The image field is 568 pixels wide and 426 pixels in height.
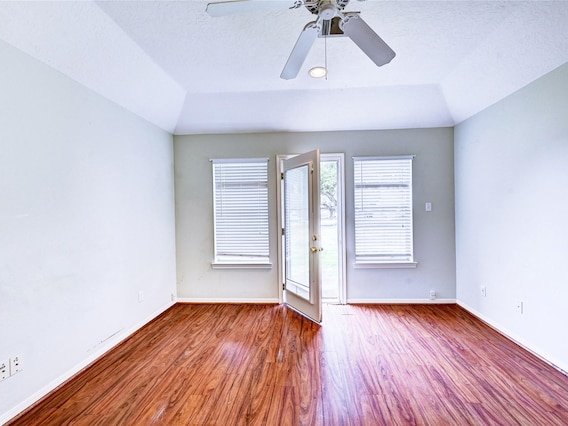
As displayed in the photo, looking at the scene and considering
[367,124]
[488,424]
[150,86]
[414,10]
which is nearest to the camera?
[488,424]

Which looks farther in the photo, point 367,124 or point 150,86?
point 367,124

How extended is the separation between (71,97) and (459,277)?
14.7 ft

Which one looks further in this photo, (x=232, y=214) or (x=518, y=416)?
(x=232, y=214)

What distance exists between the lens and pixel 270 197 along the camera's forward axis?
11.5ft

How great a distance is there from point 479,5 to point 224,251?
11.5 ft

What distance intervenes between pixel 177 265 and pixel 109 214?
4.45 ft

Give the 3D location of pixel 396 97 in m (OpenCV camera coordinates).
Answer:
(1.33, -1.35, 2.90)

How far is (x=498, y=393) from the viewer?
5.60 ft

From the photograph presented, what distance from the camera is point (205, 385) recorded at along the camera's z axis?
1.93 meters

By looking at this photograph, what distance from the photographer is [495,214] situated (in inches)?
101

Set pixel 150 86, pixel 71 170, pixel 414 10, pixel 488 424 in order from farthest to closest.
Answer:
pixel 150 86 → pixel 71 170 → pixel 414 10 → pixel 488 424

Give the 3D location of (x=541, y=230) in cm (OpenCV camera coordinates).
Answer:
(221, 15, 205)

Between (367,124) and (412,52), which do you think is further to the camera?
(367,124)

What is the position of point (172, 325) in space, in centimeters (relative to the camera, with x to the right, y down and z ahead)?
(-125, 127, 293)

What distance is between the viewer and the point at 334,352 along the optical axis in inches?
89.8

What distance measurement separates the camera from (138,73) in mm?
2423

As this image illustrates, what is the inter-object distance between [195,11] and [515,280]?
355 cm

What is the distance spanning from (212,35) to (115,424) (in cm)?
279

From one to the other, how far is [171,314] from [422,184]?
11.9 feet

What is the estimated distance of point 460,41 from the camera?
6.73 feet

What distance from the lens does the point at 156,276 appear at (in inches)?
125

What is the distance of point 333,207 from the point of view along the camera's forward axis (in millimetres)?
3707
